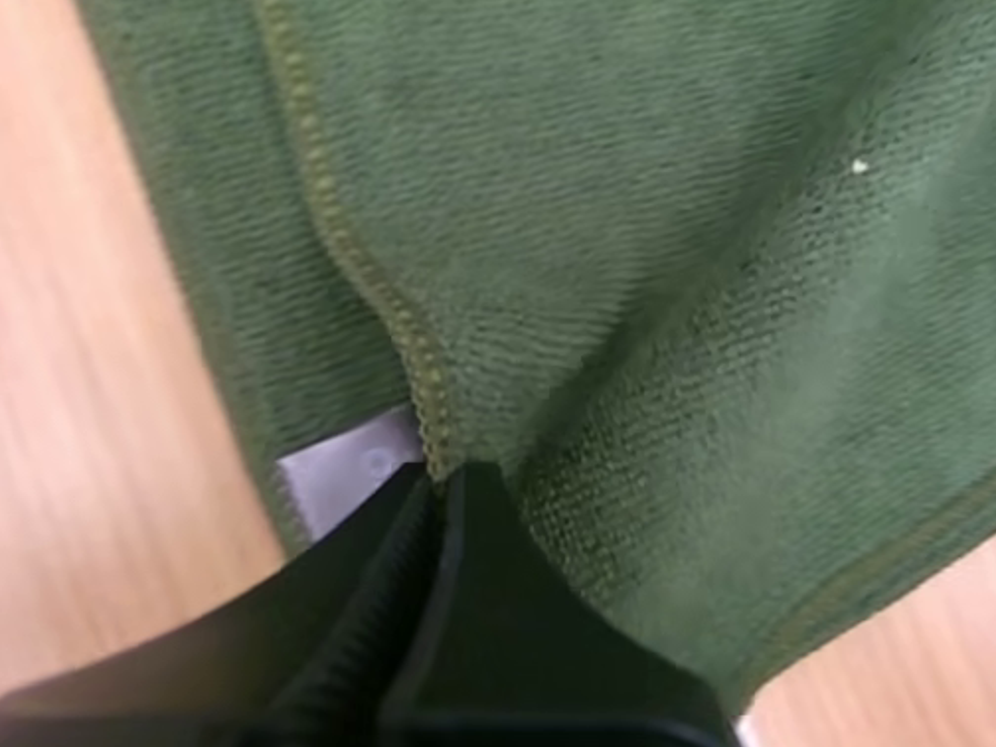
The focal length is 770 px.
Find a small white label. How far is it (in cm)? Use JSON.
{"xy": [352, 467], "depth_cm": 13.8}
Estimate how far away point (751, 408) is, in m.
0.156
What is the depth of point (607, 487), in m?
0.145
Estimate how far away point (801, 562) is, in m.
0.164
